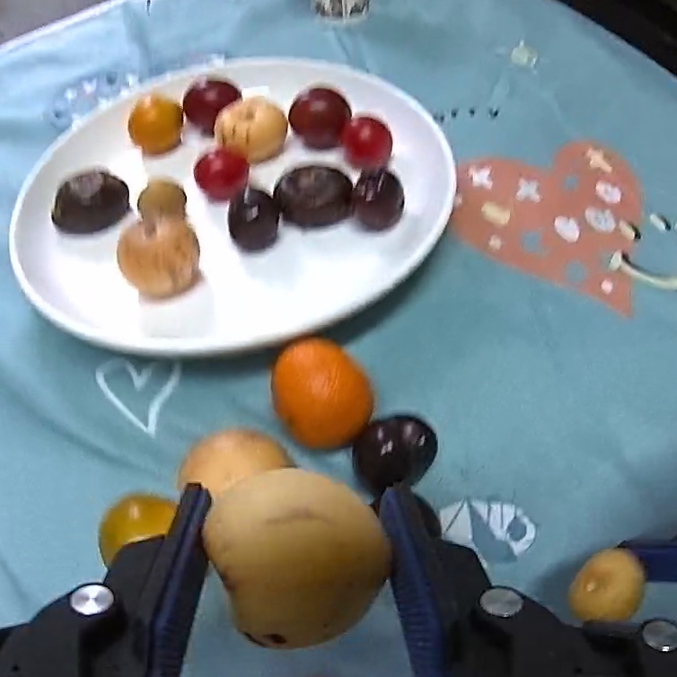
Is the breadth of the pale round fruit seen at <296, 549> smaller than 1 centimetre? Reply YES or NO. NO
